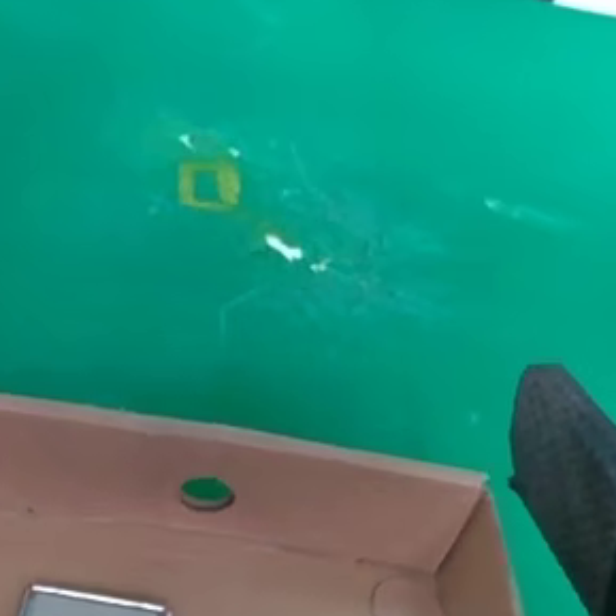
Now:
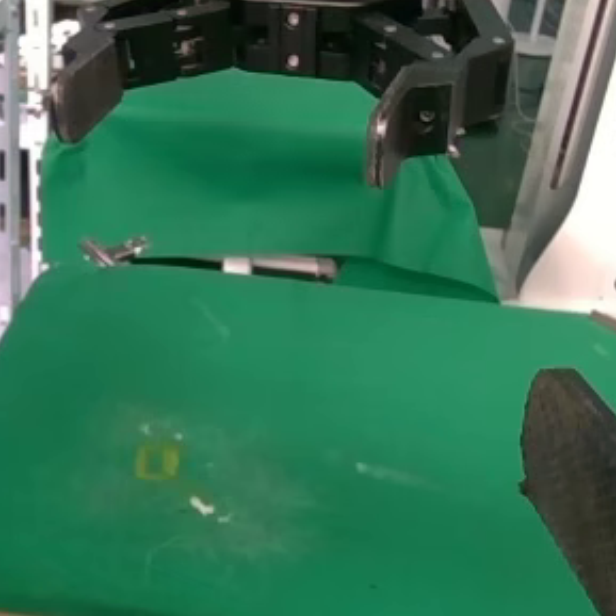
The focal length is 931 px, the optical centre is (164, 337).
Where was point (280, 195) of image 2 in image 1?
out of view
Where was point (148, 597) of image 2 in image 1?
[229, 376]
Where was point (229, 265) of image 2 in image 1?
out of view
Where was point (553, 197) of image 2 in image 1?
out of view
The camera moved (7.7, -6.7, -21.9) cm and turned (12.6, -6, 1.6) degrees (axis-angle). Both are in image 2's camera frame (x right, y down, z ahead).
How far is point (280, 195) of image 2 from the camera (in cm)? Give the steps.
In image 1: out of view, so can't triangulate
Depth by eye ≈ 141.5 cm
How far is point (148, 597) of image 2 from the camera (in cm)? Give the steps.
In image 1: (229, 376)
Lens distortion: small
Corrected for the turn = (229, 376) rotated by (-12.6, 6, -1.6) degrees = (337, 585)
Disparity in x = 337 - 148 = 189 px
Pixels from centre = 337 - 164 = 173 px
Depth = (focal length · move right - pixels from centre · move ahead) / disparity = (931 · 7.7 - 173 · (-21.9)) / 189 = (7168.7 - (-3788.7)) / 189 = 10957.4 / 189 = 58.0 cm
